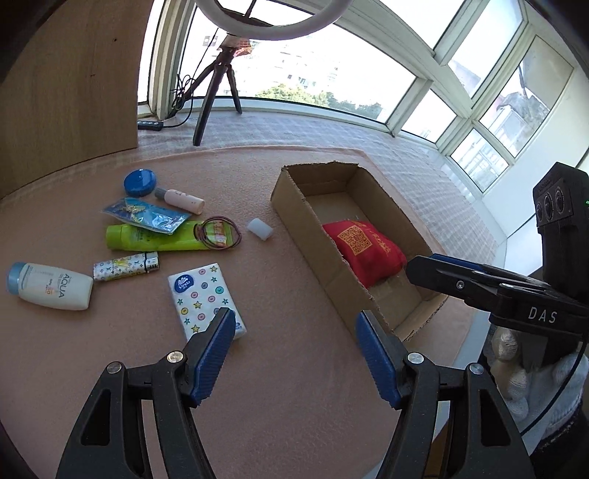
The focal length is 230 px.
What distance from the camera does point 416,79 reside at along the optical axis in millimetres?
648

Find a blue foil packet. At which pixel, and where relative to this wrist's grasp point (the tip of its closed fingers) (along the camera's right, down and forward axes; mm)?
[147,217], offset (-172, -74, 89)

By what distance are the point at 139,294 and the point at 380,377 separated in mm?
229

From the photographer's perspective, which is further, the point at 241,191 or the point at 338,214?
the point at 338,214

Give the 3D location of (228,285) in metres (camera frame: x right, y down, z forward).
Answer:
(-0.074, 0.037, 0.240)

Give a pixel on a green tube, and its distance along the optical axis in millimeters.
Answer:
(158,237), 222 millimeters

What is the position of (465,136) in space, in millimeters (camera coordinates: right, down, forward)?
(1181, -803, 1097)

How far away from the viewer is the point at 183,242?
0.766 feet

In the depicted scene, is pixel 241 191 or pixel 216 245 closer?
pixel 216 245

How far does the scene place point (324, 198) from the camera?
37.8cm

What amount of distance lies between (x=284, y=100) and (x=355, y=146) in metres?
0.253

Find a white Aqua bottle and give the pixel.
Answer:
(51, 285)

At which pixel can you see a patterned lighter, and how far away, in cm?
(124, 266), 19.2 cm

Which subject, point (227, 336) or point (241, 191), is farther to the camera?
point (241, 191)

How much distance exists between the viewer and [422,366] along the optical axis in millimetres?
65

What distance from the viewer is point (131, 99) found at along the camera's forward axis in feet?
0.759

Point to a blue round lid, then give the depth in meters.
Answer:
(140, 182), 0.251 meters

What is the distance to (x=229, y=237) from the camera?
0.270 m

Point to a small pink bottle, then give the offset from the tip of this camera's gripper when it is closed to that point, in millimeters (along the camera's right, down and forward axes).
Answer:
(182, 200), offset (-144, -99, 128)

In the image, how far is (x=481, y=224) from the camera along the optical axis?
0.782 metres

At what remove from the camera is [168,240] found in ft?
0.740

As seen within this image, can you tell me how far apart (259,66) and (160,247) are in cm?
52.3

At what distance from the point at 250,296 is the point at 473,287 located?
0.691ft
